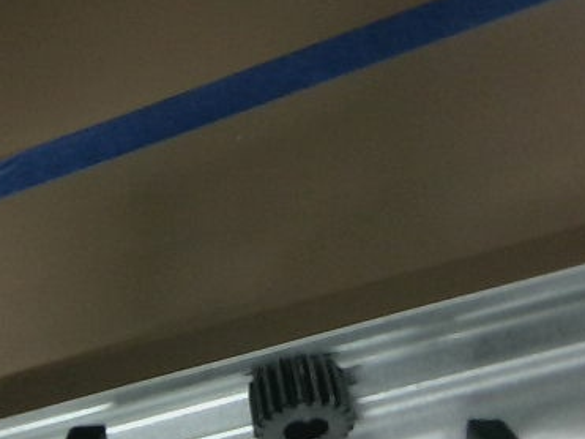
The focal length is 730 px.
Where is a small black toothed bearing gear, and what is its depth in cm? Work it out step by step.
Pixel: (298, 393)
Edges: (250, 411), (348, 394)
Apparent span = sqrt((348 - 250)^2 + (411 - 394)^2) = 99 px
Actual span ≈ 2.1 cm
Distance = focal length * actual span / apparent span = 730 * 2.1 / 99 = 15.5 cm
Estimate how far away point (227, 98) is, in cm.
18.3
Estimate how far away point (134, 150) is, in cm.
18.5
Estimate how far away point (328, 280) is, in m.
0.172
